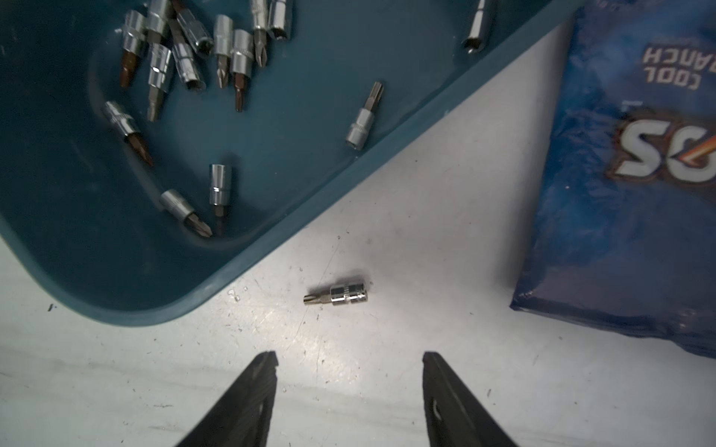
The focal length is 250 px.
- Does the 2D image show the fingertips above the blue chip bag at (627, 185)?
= no
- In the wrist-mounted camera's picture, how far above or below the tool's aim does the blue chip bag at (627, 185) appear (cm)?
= up 5.1
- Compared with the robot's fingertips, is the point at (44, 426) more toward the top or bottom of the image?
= bottom
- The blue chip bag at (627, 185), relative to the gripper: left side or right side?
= right
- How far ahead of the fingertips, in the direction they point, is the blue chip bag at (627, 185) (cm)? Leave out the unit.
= 4.8
